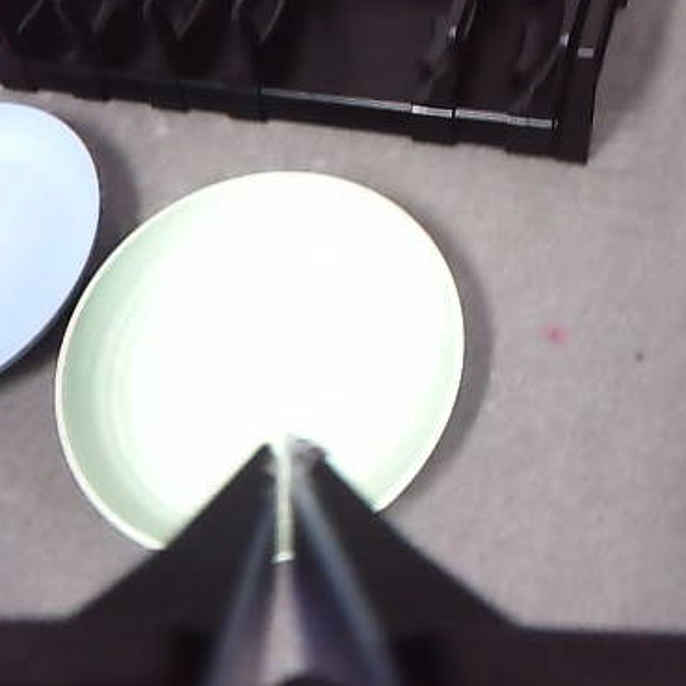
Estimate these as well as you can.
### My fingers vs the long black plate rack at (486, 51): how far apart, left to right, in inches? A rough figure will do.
Right by 4 in.

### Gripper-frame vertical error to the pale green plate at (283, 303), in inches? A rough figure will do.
Down by 3 in.

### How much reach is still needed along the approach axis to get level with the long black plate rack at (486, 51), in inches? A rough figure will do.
14 in.

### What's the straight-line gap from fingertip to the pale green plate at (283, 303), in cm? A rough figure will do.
30 cm.

